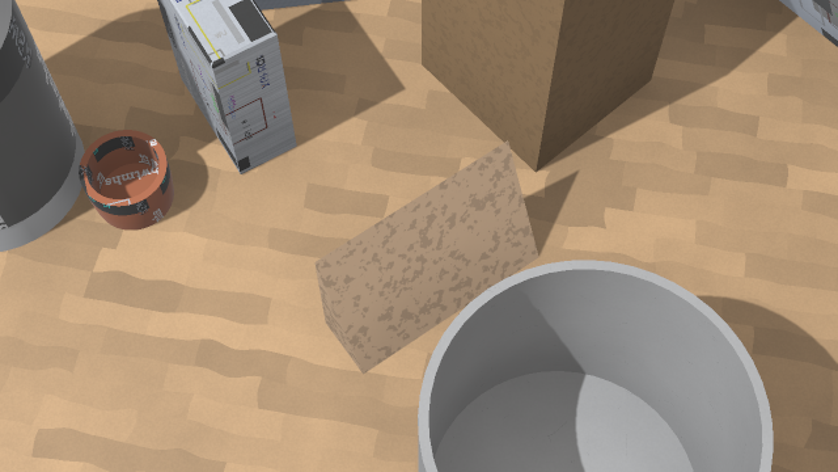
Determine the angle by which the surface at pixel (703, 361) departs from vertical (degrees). 0°
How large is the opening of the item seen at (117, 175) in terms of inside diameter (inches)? 1.0 inches
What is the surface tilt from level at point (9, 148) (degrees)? 90°
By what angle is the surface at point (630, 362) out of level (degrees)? 90°
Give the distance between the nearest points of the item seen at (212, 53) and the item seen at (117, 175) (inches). 0.8 inches
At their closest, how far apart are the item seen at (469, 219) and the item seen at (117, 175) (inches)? 2.8 inches
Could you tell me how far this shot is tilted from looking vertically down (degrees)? 26°
